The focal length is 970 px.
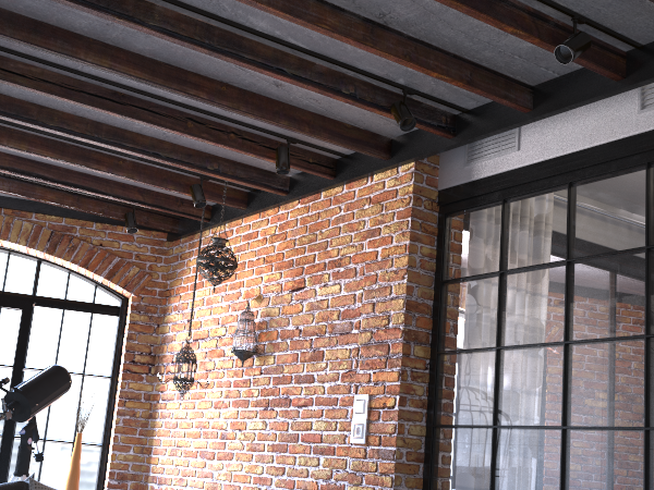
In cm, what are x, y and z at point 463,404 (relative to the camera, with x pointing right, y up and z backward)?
(68, -79, -480)

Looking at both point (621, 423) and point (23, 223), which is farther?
point (23, 223)

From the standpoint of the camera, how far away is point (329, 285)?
5.62 m

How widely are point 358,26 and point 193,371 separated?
308cm

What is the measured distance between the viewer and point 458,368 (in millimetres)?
4889

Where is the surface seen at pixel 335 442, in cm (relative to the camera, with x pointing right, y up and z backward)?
(4, -108, -527)

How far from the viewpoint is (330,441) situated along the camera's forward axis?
530 centimetres

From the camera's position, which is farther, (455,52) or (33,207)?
(33,207)

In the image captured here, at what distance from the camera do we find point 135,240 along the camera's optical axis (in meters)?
7.49

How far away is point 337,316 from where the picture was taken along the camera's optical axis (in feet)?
18.0

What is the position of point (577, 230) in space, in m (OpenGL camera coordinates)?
(1.14, 0.07, -4.43)

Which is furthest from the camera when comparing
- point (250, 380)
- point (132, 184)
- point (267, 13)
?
point (132, 184)

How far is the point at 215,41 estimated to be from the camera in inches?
163

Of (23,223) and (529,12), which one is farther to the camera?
(23,223)

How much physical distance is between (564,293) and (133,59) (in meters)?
2.25

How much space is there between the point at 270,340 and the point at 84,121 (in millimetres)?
1759

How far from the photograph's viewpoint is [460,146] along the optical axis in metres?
4.90

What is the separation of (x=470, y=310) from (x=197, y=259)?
6.32 feet

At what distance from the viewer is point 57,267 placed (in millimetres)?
7538

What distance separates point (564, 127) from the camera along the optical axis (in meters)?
4.59

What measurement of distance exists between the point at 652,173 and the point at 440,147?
1.15m

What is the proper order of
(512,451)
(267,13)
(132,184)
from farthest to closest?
(132,184), (512,451), (267,13)

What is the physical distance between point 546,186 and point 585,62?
0.83 metres
